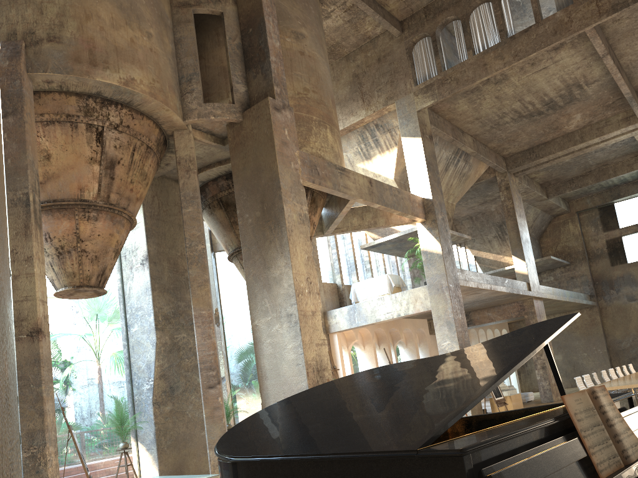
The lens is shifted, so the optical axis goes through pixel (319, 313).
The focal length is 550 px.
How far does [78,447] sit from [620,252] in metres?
26.4

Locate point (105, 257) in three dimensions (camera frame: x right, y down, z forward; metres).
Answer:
(-3.52, -0.91, 9.02)

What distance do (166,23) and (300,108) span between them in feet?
10.7

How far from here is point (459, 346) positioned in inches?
561

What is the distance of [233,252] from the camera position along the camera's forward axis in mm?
12384

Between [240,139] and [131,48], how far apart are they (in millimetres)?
2177

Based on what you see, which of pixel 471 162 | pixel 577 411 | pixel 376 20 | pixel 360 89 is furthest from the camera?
pixel 471 162

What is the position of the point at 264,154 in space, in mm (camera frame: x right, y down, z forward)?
(-918, -2668, 9219)

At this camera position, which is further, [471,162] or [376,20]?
[471,162]

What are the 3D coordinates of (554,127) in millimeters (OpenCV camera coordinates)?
(8143, -6418, 18906)

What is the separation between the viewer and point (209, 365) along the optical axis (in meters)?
9.00

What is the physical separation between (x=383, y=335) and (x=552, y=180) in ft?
37.7

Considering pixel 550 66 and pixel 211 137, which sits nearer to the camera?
pixel 211 137

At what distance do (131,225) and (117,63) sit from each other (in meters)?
2.65

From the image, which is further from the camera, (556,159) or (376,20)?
(556,159)

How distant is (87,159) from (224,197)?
12.4ft

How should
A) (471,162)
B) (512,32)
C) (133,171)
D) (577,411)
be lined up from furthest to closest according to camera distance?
(471,162) > (512,32) > (133,171) > (577,411)

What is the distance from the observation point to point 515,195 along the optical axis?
21144 mm

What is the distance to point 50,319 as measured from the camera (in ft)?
78.4

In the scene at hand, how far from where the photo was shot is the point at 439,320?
1460cm

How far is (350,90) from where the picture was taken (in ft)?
54.7

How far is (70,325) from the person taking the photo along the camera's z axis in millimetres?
44218

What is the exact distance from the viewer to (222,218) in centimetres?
1217
